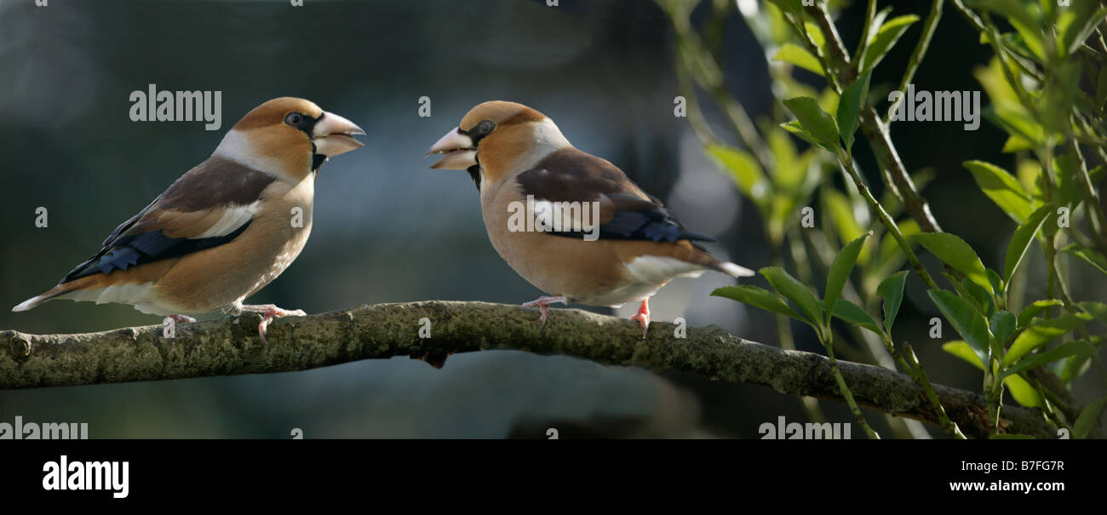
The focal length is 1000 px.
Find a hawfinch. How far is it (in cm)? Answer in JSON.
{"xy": [218, 224], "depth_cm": 46.6}
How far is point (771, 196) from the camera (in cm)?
46.0
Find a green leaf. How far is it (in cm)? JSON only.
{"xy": [757, 299], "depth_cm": 37.2}
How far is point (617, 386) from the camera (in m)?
0.591
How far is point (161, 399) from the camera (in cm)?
58.5
